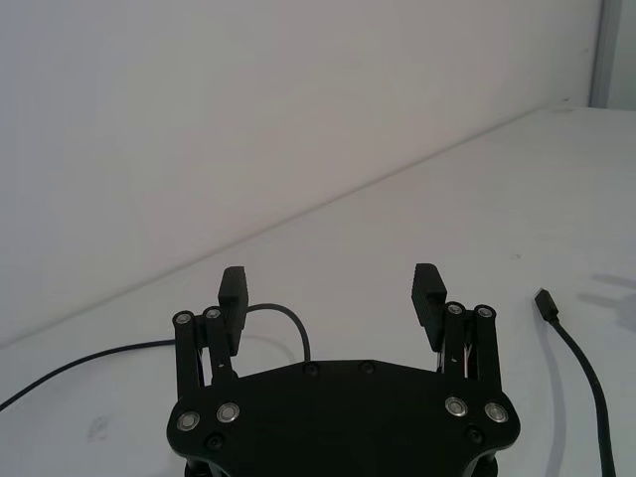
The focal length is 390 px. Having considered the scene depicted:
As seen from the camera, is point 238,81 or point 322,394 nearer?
point 322,394

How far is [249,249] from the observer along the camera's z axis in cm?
56.6

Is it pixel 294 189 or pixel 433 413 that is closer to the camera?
pixel 433 413

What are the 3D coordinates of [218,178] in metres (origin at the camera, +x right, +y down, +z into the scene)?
(-0.136, -0.085, 0.537)

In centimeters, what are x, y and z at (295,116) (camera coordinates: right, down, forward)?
(-3.1, -17.8, 56.3)

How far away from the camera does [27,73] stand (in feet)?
1.304

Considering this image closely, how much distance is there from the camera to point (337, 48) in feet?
1.833

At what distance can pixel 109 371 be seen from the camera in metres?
0.421

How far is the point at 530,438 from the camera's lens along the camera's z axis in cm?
26.7

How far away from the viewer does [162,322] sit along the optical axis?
1.539 ft

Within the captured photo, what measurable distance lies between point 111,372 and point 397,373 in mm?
401

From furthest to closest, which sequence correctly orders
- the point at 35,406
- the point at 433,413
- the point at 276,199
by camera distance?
the point at 276,199
the point at 35,406
the point at 433,413

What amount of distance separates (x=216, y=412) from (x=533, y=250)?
1.434 feet

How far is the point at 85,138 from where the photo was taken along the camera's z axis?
44.3cm

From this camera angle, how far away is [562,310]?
1.182 ft

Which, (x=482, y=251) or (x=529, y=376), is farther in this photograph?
(x=482, y=251)

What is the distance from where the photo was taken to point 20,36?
0.386 meters

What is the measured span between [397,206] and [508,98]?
39.9 cm

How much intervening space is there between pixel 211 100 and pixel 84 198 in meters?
0.194

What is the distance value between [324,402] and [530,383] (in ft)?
0.849

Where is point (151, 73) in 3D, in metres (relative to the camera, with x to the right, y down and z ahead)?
(-0.193, -0.195, 0.452)

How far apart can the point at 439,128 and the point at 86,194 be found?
0.579m

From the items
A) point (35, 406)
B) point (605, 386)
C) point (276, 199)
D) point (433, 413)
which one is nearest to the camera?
point (433, 413)
